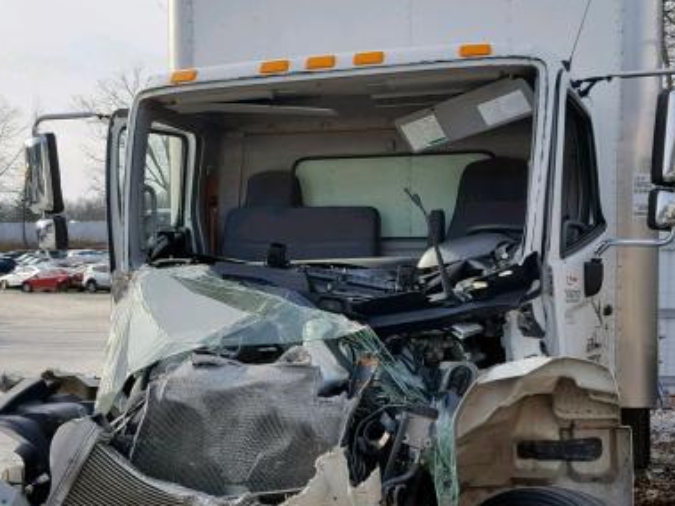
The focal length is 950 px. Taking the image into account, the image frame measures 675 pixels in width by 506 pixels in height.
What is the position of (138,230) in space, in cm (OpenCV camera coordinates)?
(-99, -11, 474)

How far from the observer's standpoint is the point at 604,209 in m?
5.28

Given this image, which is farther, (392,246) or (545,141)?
(392,246)

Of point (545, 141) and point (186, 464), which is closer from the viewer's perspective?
point (186, 464)

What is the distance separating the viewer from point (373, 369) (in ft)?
10.6

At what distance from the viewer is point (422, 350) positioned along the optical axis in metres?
3.72

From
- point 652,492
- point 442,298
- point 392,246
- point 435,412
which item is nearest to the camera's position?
point 435,412

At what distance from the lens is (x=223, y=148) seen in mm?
5414

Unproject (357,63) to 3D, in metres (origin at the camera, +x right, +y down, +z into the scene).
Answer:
(0.09, -0.83, 4.22)

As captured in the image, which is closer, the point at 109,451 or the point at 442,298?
the point at 109,451

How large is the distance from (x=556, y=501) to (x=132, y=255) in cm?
254

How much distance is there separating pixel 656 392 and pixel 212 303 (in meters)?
3.28

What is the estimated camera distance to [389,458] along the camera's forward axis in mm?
2889

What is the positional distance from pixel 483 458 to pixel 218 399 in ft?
3.58

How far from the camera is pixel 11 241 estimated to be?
255 ft

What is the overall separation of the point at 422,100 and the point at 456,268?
3.34ft

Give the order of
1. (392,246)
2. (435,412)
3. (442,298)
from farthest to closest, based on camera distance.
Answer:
(392,246) > (442,298) > (435,412)

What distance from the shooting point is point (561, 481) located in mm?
3455

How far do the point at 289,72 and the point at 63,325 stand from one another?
21.5m

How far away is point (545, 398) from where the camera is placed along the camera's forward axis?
11.1ft

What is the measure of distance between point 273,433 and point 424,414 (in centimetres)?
48

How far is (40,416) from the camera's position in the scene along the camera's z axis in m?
3.40

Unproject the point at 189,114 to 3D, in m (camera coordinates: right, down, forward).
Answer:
(-0.77, -0.71, 4.99)
